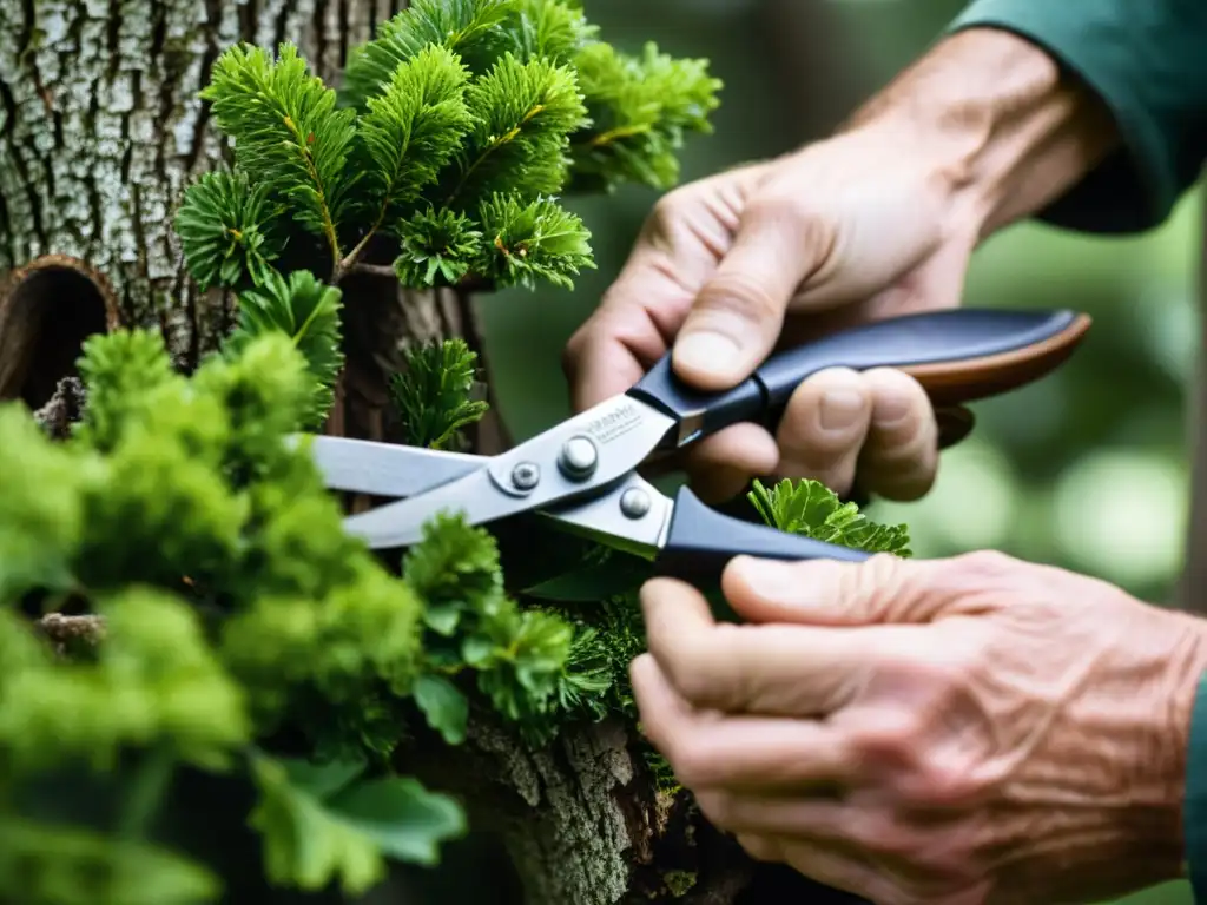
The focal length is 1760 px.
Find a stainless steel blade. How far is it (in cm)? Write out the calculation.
Position in the image: (531, 473)
Opposite edges: (358, 536), (672, 420)
Size in the image = √((672 − 358)² + (536 − 420)²) = 335 px
True size ≈ 9.5 cm
Distance = focal length × true size / size in the image = 1760 × 9.5 / 335 = 49.9 cm
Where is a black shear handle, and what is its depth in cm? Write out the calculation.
Position in the image: (901, 344)
Opposite edges: (633, 395), (1089, 325)
Size in the image = √((1089 − 633)² + (395 − 325)²) = 461 px
True size ≈ 15.4 cm
Distance = focal length × true size / size in the image = 1760 × 15.4 / 461 = 58.8 cm
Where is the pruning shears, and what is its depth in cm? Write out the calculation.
Position in the image: (667, 423)
Opposite edges: (348, 526), (1085, 334)
Size in the image = √((1085 − 348)² + (526 − 334)²) = 762 px
True size ≈ 21.8 cm
Distance = focal length × true size / size in the image = 1760 × 21.8 / 762 = 50.4 cm
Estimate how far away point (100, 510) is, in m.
0.367
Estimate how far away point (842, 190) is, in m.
0.625
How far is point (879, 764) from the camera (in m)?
0.442
